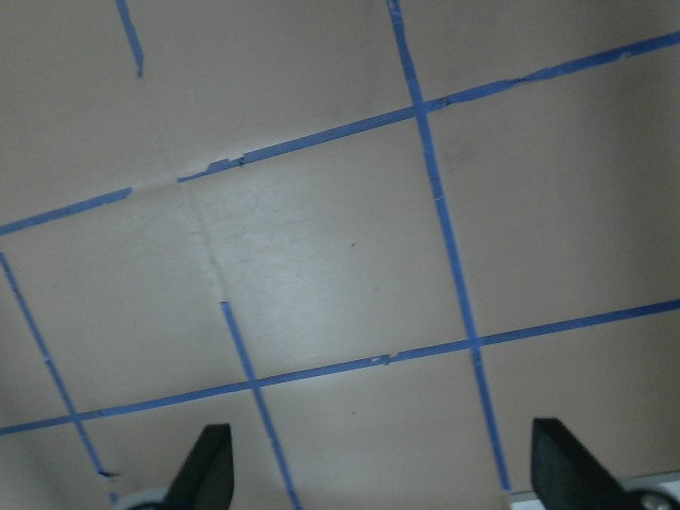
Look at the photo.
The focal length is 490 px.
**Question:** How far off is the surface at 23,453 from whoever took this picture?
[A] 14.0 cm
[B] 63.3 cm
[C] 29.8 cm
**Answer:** B

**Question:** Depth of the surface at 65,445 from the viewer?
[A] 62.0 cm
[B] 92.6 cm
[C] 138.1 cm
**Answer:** A

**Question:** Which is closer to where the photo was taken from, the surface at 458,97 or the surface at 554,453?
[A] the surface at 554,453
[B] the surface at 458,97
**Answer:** A

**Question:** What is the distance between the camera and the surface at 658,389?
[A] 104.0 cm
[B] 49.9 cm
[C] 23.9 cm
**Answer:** B

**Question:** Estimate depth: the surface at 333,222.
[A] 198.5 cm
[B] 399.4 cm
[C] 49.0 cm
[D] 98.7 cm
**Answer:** C

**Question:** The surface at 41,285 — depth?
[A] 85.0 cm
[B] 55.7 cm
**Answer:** B

